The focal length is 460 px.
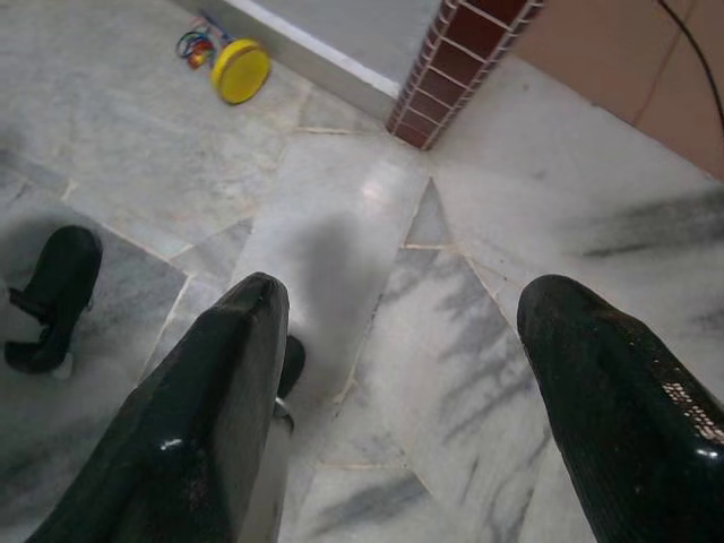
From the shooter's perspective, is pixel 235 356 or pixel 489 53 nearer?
pixel 235 356

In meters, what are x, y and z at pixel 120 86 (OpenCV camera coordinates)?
(-0.334, -0.255, 0.645)

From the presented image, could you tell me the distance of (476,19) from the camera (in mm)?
372

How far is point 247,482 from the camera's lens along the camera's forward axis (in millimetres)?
72

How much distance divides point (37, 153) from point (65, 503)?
73.0 centimetres

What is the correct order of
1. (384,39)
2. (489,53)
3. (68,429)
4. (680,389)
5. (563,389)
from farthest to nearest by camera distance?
1. (68,429)
2. (384,39)
3. (489,53)
4. (563,389)
5. (680,389)

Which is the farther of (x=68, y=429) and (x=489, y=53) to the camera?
(x=68, y=429)

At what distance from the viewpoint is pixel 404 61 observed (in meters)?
0.53

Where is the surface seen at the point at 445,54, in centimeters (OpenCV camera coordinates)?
(8.3, -20.3, 43.4)

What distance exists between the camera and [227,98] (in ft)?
2.06

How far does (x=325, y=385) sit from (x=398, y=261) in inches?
8.01

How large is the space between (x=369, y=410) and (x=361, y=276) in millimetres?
189

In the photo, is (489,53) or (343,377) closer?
(489,53)

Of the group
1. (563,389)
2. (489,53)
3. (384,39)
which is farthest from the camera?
(384,39)

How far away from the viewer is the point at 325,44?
0.58 m

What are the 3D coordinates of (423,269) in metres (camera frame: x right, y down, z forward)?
(0.096, 0.003, 0.668)

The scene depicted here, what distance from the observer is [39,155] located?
24.76 inches

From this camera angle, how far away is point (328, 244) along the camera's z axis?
2.156 feet

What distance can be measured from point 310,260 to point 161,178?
0.24 meters

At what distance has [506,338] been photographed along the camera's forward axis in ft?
2.22

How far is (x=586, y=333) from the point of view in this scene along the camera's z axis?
2.93 inches

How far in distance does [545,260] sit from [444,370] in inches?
8.84

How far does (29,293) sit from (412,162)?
54.1 centimetres
